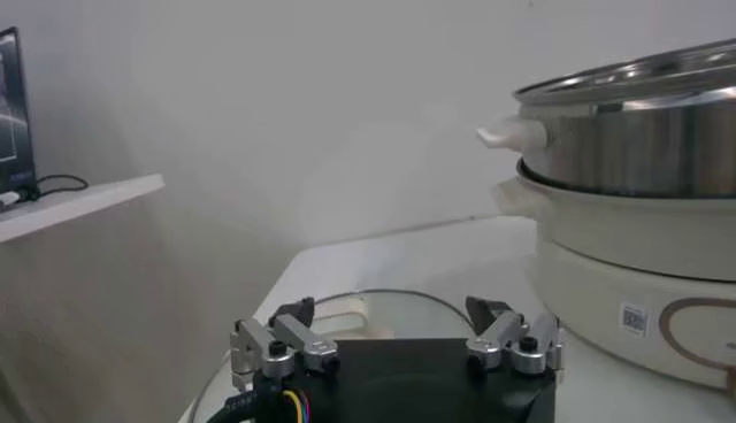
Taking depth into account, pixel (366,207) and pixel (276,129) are 0.214 m apart.
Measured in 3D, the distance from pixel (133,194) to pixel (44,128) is 0.467 m.
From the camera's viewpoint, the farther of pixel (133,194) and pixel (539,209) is pixel (133,194).
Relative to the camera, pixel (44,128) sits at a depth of 0.735 m.
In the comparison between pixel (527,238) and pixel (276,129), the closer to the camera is pixel (527,238).
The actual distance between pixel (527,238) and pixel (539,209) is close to 0.273 m.
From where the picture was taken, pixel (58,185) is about 0.740 m away.
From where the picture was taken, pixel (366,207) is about 0.706 m away.
